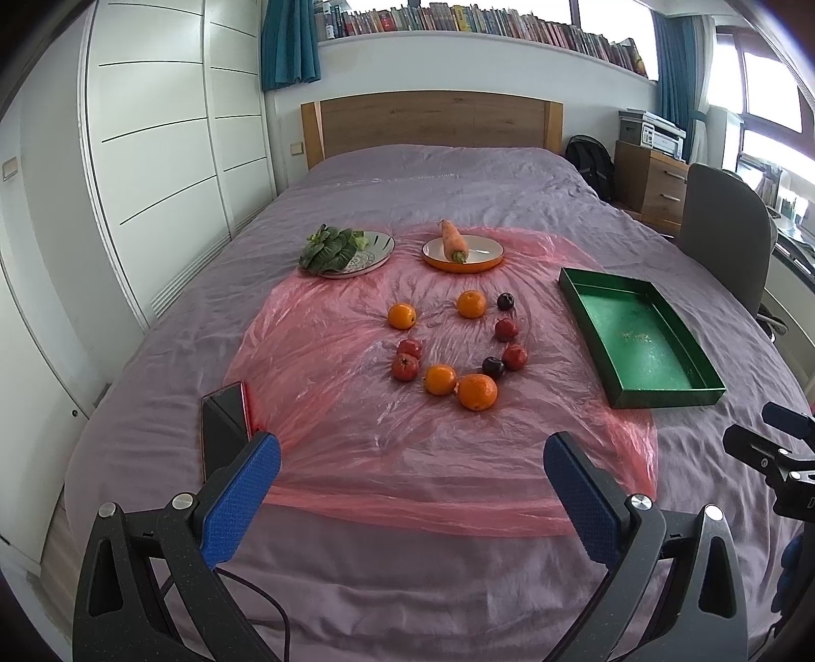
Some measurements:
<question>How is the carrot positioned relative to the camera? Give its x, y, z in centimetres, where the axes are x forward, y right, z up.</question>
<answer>(57.9, 9.2, 17.8)</answer>
